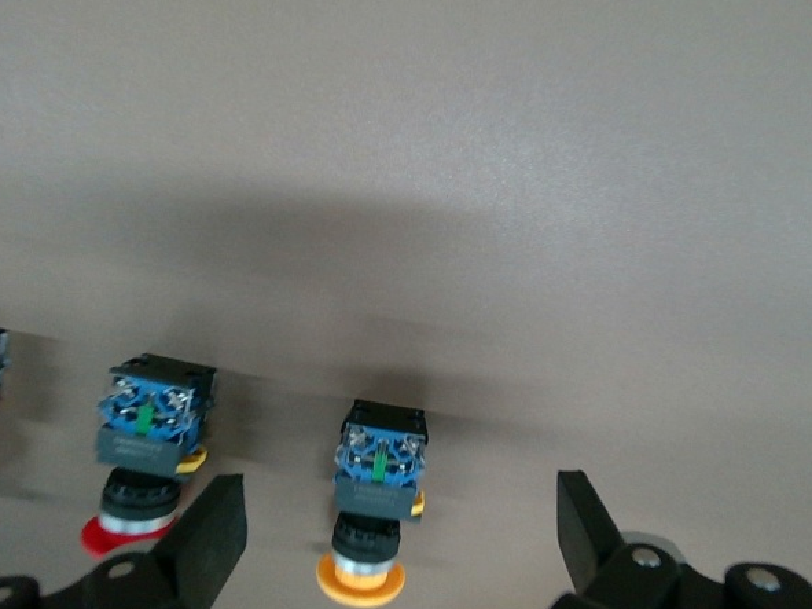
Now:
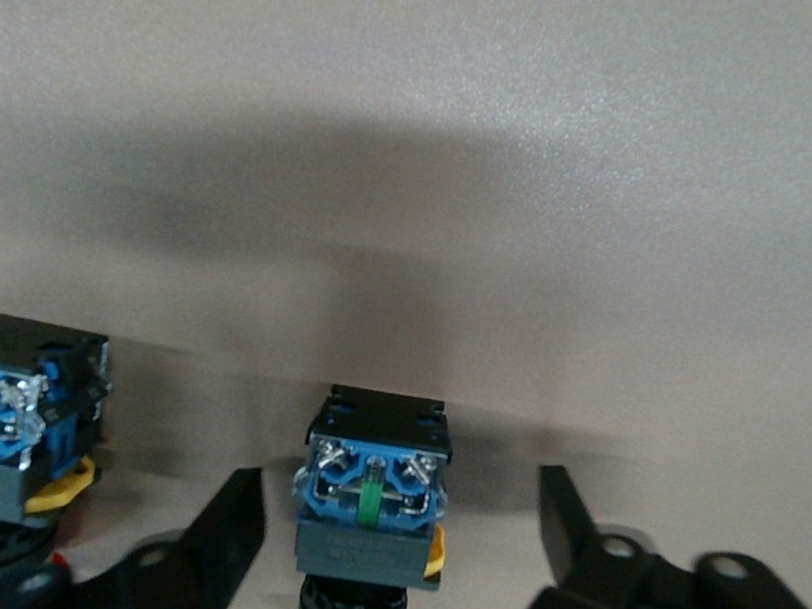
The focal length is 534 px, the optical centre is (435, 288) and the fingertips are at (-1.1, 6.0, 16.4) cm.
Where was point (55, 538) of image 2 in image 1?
[179, 496]
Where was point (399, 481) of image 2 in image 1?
[397, 453]
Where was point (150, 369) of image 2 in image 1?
[241, 389]
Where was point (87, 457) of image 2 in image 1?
[201, 444]
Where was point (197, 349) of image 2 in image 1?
[271, 377]
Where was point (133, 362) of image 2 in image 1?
[230, 385]
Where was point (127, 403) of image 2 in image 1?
[224, 412]
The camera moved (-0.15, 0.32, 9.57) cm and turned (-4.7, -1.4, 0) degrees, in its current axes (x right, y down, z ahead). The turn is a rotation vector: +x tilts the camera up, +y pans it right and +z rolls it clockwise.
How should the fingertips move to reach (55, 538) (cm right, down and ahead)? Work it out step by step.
Match in image 1: (179, 496)
Lens distortion: small
Corrected for the turn = (179, 496) rotated by (4.7, 1.4, 0) degrees = (202, 445)
Disparity in x = 202 − 55 = 147 px
Pixels from centre = 202 − 435 = -233 px
Depth = (focal length × move right − pixels from centre × move ahead) / disparity = (534 × (-0.15) − (-233) × 9.57) / 147 = (-80.1 − (-2229.81)) / 147 = 2149.71 / 147 = 14.6 cm
Right of the camera = (x − centre x) × depth / focal length = (55 − 435) × 14.6 / 534 = -10.4 cm
Down from the camera = (y − centre y) × depth / focal length = (538 − 288) × 14.6 / 534 = 6.8 cm
Offset = (right, down, depth) − fingertips = (-10.4, 6.8, 14.6) − (-1.1, 6.0, 16.4) = (-9.3, 0.8, -1.8) cm
Would closing now pinch that exact spot? no
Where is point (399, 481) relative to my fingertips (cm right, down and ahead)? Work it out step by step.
Match in image 1: (397, 453)
Lens distortion: small
Corrected for the turn = (397, 453) rotated by (4.7, 1.4, 0) degrees = (411, 406)
Disparity in y = 406 − 481 = -75 px
Pixels from centre = 406 − 288 = 118 px
Depth = (focal length × move down − pixels from centre × move ahead) / disparity = (534 × 0.32 − 118 × 9.57) / (-75) = (170.88 − 1129.26) / (-75) = -958.38 / (-75) = 12.8 cm
Right of the camera = (x − centre x) × depth / focal length = (399 − 435) × 12.8 / 534 = -0.9 cm
Down from the camera = (y − centre y) × depth / focal length = (481 − 288) × 12.8 / 534 = 4.6 cm
Offset = (right, down, depth) − fingertips = (-0.9, 4.6, 12.8) − (-1.1, 6.0, 16.4) = (0.2, -1.4, -3.6) cm
Would closing now pinch that exact spot? maybe
